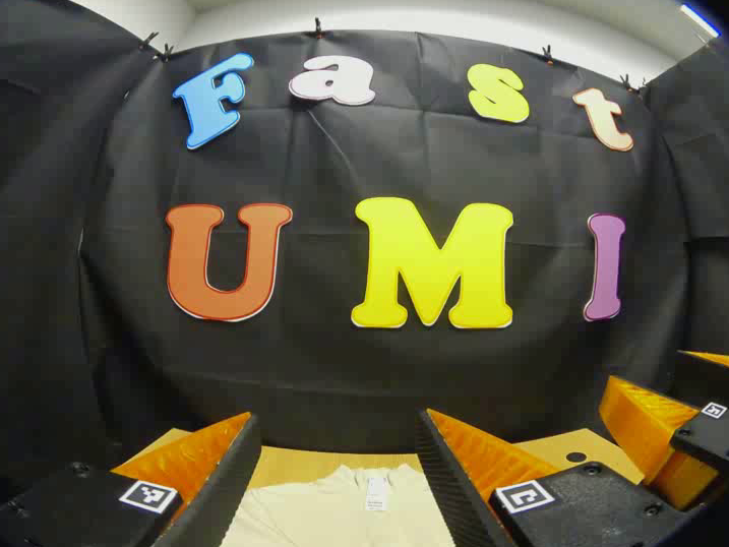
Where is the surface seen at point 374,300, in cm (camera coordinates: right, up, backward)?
(2.1, -6.2, -65.4)

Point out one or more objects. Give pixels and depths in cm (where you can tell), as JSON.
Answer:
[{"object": "cream garment", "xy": [350, 544]}, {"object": "wooden table", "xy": [300, 465], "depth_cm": 53.4}]

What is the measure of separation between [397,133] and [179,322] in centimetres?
69.4

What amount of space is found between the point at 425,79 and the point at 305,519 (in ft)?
3.610

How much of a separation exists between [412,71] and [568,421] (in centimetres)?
113.5

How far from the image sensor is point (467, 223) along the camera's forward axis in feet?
2.233

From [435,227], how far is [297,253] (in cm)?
30.0

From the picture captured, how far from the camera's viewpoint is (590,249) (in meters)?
0.672

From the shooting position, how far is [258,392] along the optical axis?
0.620 meters

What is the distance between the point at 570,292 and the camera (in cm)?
66.1

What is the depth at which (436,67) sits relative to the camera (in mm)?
727

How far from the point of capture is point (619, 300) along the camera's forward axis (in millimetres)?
658

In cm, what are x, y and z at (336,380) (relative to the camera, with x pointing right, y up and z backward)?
(-5.7, -25.0, -63.2)

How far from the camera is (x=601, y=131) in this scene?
69.7 centimetres

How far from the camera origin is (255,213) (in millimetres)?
661
